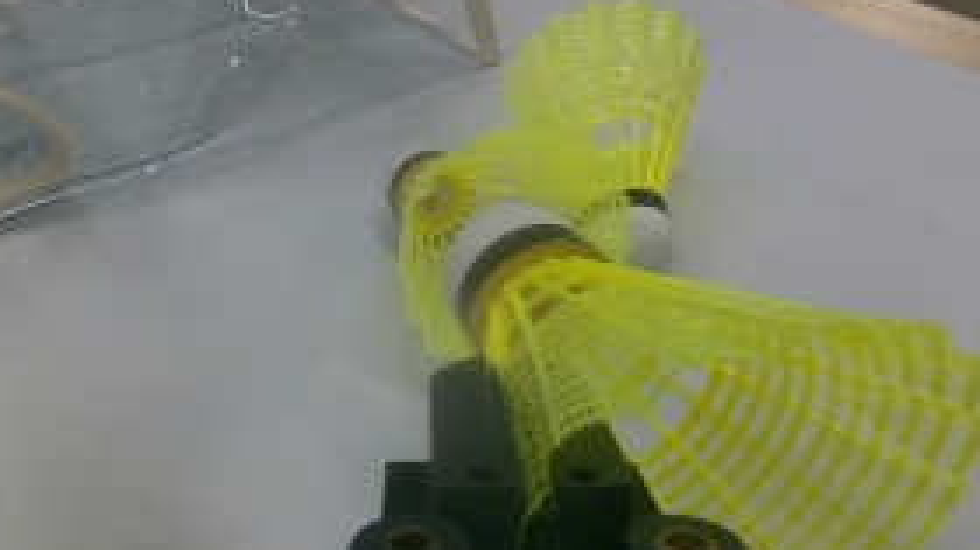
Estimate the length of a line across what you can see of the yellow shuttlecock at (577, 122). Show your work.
True size ≈ 5.1 cm
Edge pixels: (512, 111), (681, 141)
Size in the image = sqrt((681 - 512)^2 + (141 - 111)^2) = 172 px
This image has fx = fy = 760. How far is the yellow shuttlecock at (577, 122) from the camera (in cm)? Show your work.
Distance from the camera = focal length * true size / size in the image = 760 * 5.1 / 172 = 22.5 cm
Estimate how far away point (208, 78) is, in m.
0.327
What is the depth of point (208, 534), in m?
0.176
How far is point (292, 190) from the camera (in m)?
0.268
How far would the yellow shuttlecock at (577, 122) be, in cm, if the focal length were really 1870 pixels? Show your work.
Distance from the camera = focal length * true size / size in the image = 1870 * 5.1 / 172 = 55.4 cm
